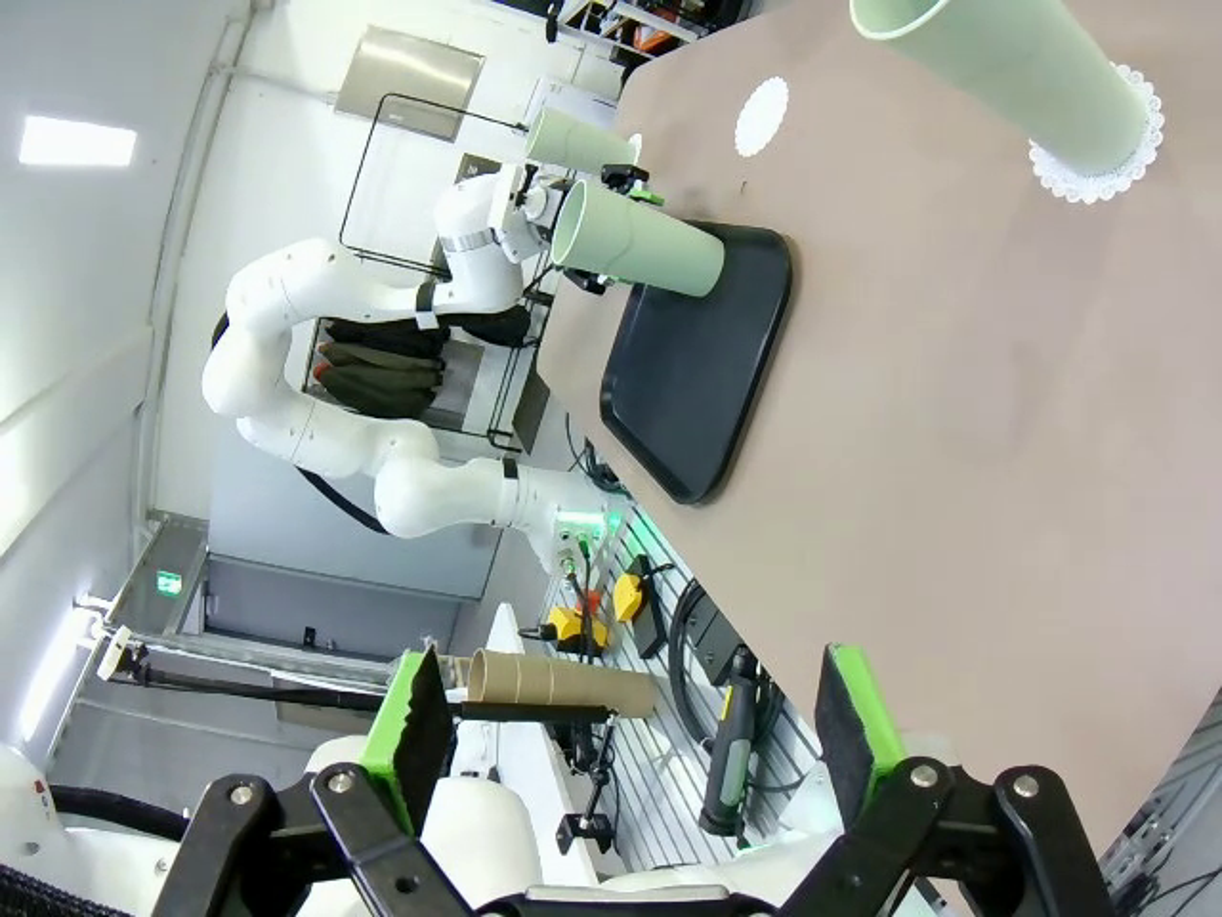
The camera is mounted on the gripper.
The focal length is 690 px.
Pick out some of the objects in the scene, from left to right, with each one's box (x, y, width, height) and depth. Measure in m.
- green exit sign: [157, 569, 24, 27]; 4.268 m
- brown cardboard tube: [470, 650, 187, 68]; 0.834 m
- light green cup: [525, 109, 113, 67]; 0.935 m
- light green cup: [552, 180, 172, 116]; 0.602 m
- black tray: [600, 222, 192, 282]; 0.713 m
- white paper doily: [735, 76, 54, 83]; 0.652 m
- light green cup: [850, 0, 298, 176]; 0.227 m
- white paper doily: [1029, 65, 136, 139]; 0.314 m

